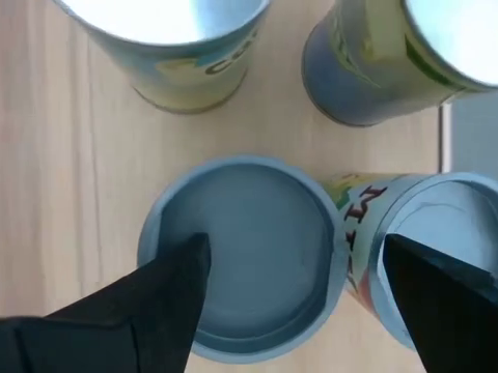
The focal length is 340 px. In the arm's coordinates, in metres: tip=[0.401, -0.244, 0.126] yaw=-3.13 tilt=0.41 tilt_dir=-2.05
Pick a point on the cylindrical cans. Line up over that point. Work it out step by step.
Cylindrical cans: at (173, 16)
Spot straight below the gripper: (295, 242)
Offset right in the picture ~ -0.038 m
Offset up in the picture ~ 0.061 m
Picture right, in the arm's axes = (cos(yaw), sin(yaw)) = (cos(-3.13), sin(-3.13)) = (-1.000, -0.012)
Picture up, in the arm's axes = (-sin(yaw), cos(yaw)) = (0.012, -1.000)
Move = offset right * picture right + offset up * picture up = -0.038 * (-1.000, -0.012) + 0.061 * (0.012, -1.000) = (0.039, -0.061) m
Goal = tip + move = (0.401, -0.244) + (0.039, -0.061) = (0.440, -0.305) m
Distance to move = sqrt(0.039**2 + (-0.061)**2) = 0.072 m
Lined up before the move (within 0.02 m)? 0.072 >= 0.02, so no
